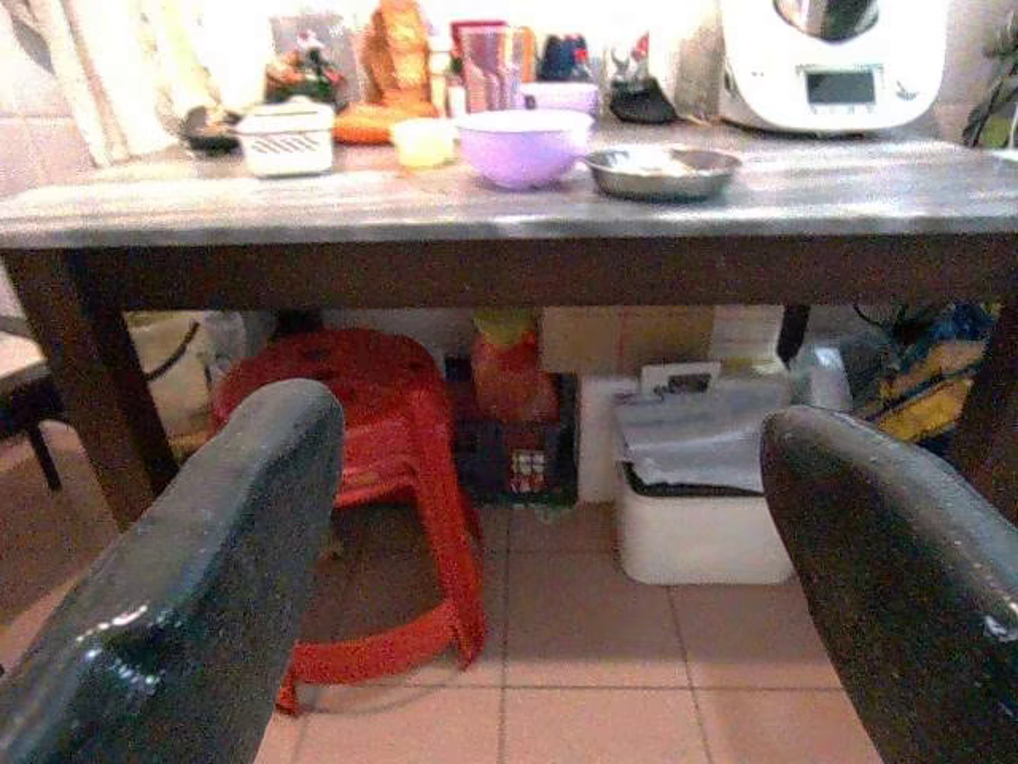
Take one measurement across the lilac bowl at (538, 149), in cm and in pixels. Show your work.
Actual size ≈ 12.3 cm
Opposite edges: (462, 149), (584, 149)
Size in pixels = 584 - 462 = 122 px
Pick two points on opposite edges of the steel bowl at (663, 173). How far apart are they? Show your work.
Actual size ≈ 12.8 cm
Opposite edges: (592, 173), (732, 173)
Size in pixels = 732 - 592 = 140 px
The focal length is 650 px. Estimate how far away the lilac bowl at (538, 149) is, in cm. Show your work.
Distance = focal length · actual size / size in pixels = 650 · 12.3 / 122 = 65.5 cm
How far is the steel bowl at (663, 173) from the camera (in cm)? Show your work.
Distance = focal length · actual size / size in pixels = 650 · 12.8 / 140 = 59.4 cm
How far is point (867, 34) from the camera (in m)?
0.887
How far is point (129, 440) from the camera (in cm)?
73.5
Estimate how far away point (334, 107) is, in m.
1.010
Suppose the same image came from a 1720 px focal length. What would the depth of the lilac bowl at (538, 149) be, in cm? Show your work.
Distance = focal length · actual size / size in pixels = 1720 · 12.3 / 122 = 173.4 cm
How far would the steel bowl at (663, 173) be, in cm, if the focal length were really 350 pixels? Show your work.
Distance = focal length · actual size / size in pixels = 350 · 12.8 / 140 = 32.0 cm
